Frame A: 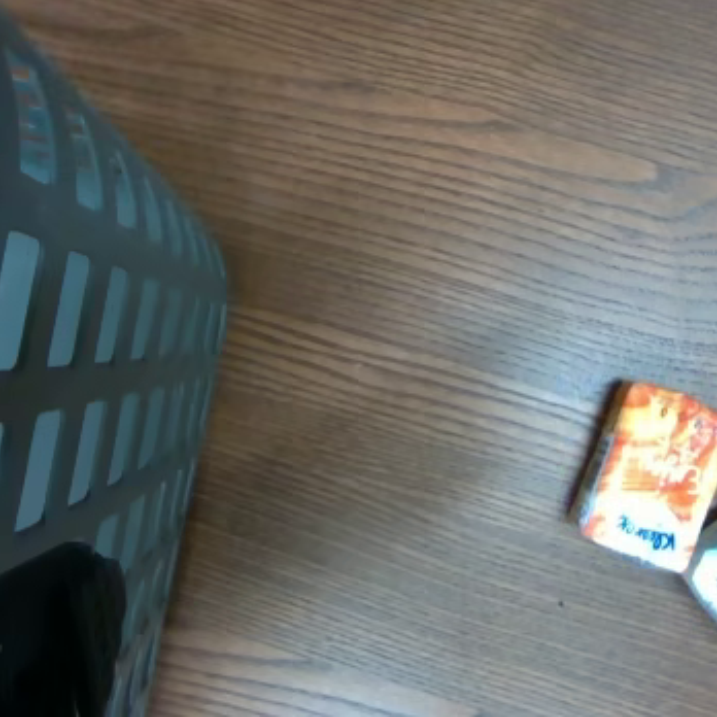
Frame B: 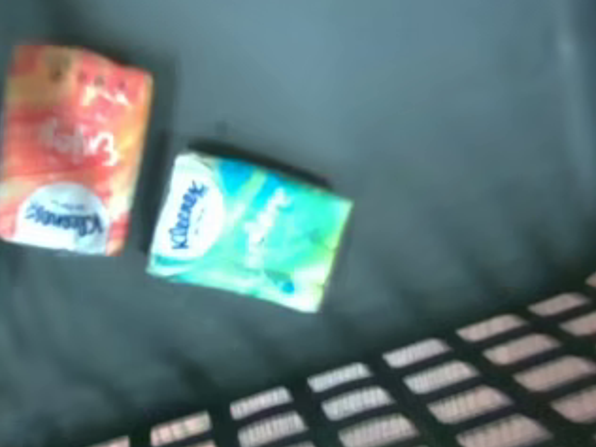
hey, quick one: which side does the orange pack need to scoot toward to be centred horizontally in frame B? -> right
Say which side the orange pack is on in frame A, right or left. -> right
